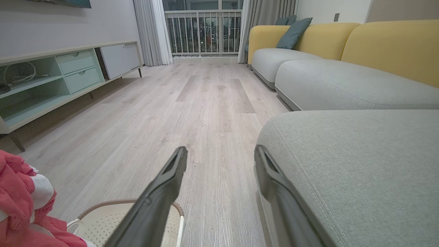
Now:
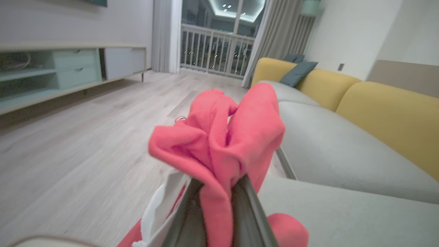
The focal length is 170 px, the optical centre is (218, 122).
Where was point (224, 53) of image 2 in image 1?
[213, 32]
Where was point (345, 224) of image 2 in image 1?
[380, 125]
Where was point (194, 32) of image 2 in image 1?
[179, 17]
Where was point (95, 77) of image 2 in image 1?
[98, 78]
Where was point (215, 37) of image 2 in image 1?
[201, 18]
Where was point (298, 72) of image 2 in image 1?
[294, 32]
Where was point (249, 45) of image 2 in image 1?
[237, 18]
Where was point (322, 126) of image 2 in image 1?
[331, 71]
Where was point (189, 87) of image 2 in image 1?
[188, 73]
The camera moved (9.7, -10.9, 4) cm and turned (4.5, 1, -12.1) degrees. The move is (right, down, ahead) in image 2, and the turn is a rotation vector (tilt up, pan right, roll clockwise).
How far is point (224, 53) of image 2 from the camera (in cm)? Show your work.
Same point in image 1: (213, 32)
Lens distortion: small
Without the rotation = (213, 32) rotated by (-4.5, -1, 12.1) degrees = (227, 49)
Disparity in y = 49 − 53 = -4 px, too small to triangulate
Depth by eye ≈ 405.1 cm
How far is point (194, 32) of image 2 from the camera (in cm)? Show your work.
Same point in image 1: (179, 17)
Lens distortion: small
Without the rotation = (179, 17) rotated by (-4.5, -1, 12.1) degrees = (198, 28)
Disparity in x = 198 − 194 = 4 px, too small to triangulate
Depth by eye ≈ 388.7 cm
